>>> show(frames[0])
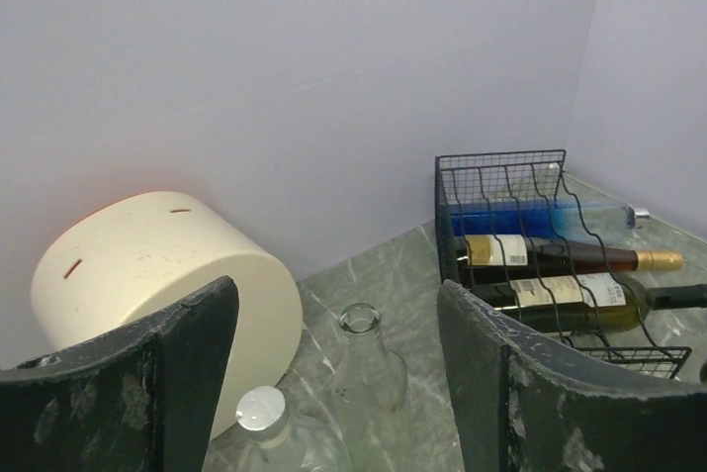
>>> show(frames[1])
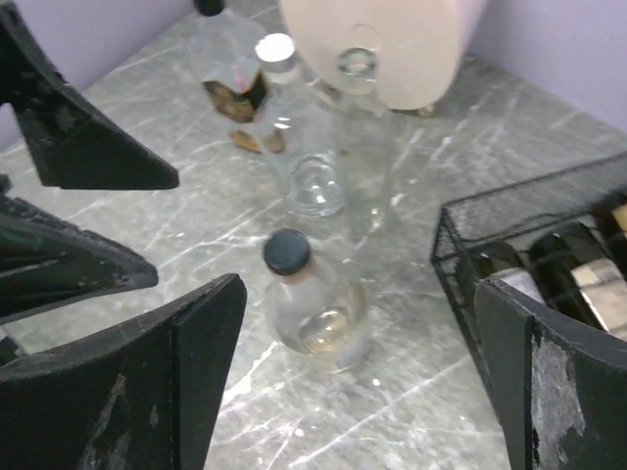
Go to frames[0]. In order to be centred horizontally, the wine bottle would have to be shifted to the left.
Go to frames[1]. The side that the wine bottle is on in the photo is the right.
